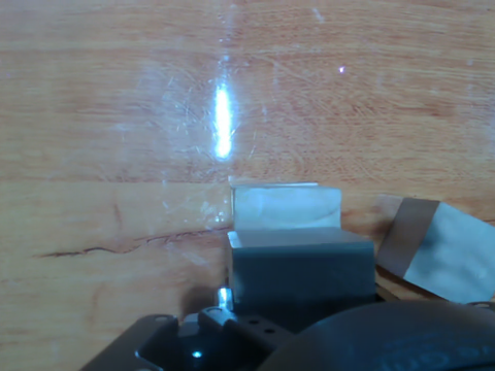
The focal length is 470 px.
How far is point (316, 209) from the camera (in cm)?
25.0
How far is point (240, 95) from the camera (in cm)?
36.7
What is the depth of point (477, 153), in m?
0.368
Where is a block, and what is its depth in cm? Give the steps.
Location: (444, 250)
Edge pixels: (428, 289), (464, 213)
Apparent size = √((464 - 428)² + (289 - 213)²) = 84 px
Real size ≈ 5.6 cm
Distance from the camera = focal length × real size / apparent size = 470 × 5.6 / 84 = 31.3 cm
